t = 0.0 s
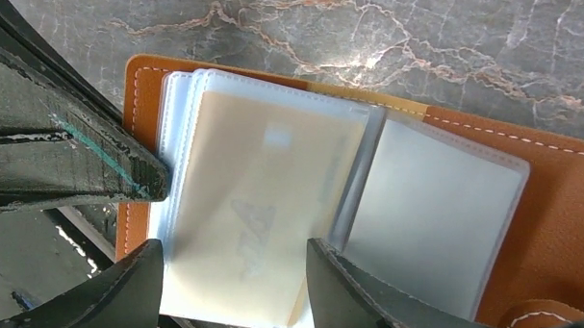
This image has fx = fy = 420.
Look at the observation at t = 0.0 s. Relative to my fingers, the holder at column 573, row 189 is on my right.
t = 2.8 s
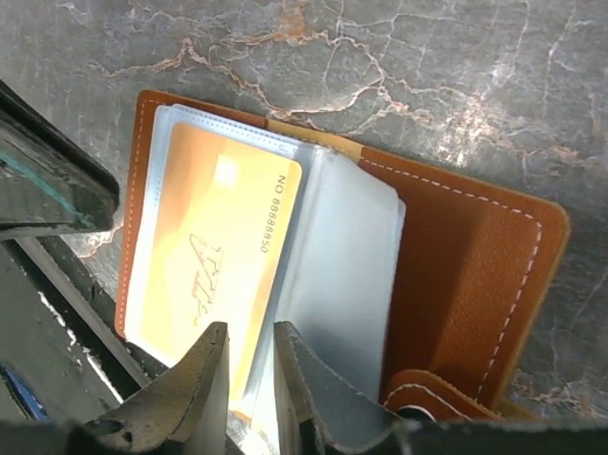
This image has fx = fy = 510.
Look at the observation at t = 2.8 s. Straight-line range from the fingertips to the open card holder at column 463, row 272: 6.1 centimeters.
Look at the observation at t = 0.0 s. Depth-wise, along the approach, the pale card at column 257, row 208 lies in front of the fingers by 0.6 centimeters.
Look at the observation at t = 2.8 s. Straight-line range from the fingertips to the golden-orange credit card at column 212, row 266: 3.1 centimeters.
